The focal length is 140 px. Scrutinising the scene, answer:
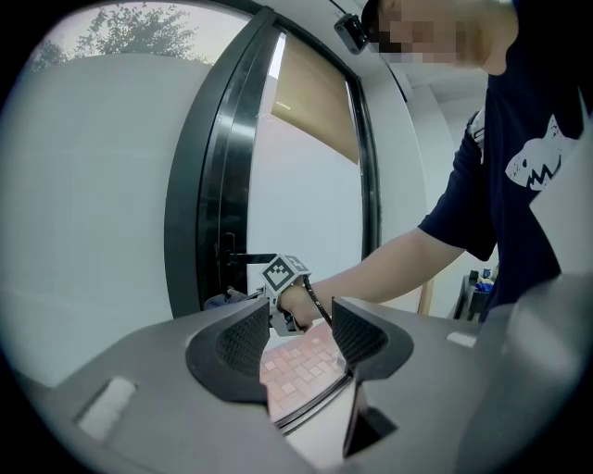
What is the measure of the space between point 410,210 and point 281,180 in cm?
74.2

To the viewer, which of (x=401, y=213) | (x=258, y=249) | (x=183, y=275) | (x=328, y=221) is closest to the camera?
(x=183, y=275)

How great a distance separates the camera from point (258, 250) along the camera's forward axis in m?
0.391

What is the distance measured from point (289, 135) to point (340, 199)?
1.153 ft

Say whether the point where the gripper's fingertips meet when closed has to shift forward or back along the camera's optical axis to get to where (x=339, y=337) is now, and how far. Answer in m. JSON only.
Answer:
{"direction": "back", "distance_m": 0.030}

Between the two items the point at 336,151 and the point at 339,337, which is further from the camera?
the point at 336,151

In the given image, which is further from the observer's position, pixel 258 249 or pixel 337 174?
pixel 337 174

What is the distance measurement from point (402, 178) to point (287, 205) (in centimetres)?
74.2

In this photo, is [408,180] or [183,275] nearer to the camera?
[183,275]

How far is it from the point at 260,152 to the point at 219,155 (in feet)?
0.477

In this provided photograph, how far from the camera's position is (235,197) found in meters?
0.327

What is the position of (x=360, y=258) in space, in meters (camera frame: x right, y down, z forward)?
(0.367, 0.143, 0.773)

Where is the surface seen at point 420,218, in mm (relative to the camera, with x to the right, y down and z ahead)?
(683, -87, 636)

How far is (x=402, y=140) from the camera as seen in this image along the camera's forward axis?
2.156 ft

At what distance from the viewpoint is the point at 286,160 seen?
1.448 feet

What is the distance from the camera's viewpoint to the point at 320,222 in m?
0.547

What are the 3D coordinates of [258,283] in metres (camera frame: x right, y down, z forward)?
(-0.118, 0.146, 0.390)

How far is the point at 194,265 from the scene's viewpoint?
0.236m

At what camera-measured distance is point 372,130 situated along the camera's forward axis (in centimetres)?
78.0

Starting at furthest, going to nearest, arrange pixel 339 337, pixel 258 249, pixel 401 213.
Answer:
1. pixel 401 213
2. pixel 258 249
3. pixel 339 337

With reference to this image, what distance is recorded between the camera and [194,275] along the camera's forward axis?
235 millimetres

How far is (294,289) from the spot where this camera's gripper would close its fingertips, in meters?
0.164

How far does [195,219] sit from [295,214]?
304mm

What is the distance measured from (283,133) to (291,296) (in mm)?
503

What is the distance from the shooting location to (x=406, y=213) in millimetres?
692

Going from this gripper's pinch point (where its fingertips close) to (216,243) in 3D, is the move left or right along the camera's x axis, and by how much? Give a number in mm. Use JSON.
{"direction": "left", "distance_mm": 191}

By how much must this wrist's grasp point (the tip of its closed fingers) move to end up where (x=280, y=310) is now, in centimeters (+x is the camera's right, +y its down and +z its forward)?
(-4.4, 10.0, 14.9)
